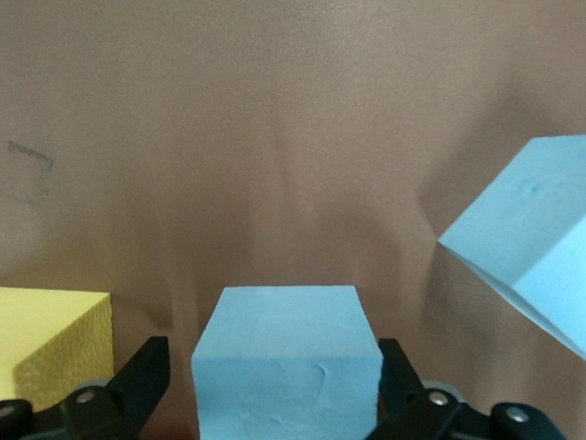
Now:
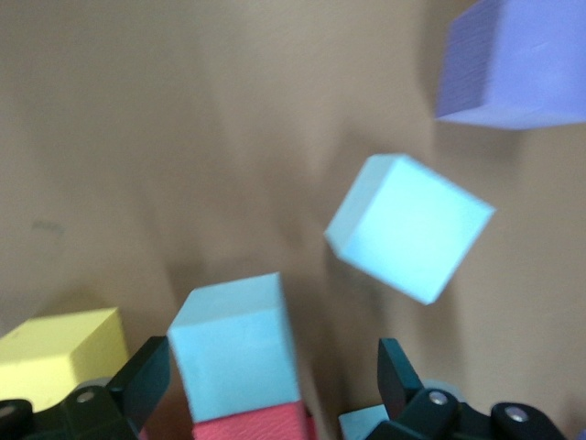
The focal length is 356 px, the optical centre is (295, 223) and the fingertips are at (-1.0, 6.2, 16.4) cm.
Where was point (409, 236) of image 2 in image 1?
out of view
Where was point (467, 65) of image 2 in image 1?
out of view
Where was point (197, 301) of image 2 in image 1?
[236, 308]
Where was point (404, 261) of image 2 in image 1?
out of view
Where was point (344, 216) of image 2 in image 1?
[490, 219]
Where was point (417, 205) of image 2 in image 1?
out of view
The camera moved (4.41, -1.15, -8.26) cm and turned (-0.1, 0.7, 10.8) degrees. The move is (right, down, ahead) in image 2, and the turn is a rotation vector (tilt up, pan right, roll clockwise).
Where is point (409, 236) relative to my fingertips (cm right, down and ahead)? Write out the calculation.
Match in image 1: out of view, so can't triangulate
Depth by eye ≈ 18.8 cm
Right of the camera = (x - centre x) * depth / focal length = (409 - 295) * 18.8 / 356 = 6.0 cm
Down from the camera = (y - centre y) * depth / focal length = (236 - 223) * 18.8 / 356 = 0.7 cm
Offset = (right, down, depth) - fingertips = (6.0, 0.7, 18.8) - (-1.0, 6.2, 16.4) = (7.0, -5.5, 2.4) cm
Is that point where the fingertips would close? no
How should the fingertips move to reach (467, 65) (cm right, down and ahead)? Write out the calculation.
Match in image 1: out of view, so can't triangulate
Depth by eye ≈ 20.0 cm
Right of the camera = (x - centre x) * depth / focal length = (467 - 295) * 20.0 / 356 = 9.7 cm
Down from the camera = (y - centre y) * depth / focal length = (65 - 223) * 20.0 / 356 = -8.9 cm
Offset = (right, down, depth) - fingertips = (9.7, -8.9, 20.0) - (-1.0, 6.2, 16.4) = (10.7, -15.1, 3.6) cm
Is that point where the fingertips would close? no
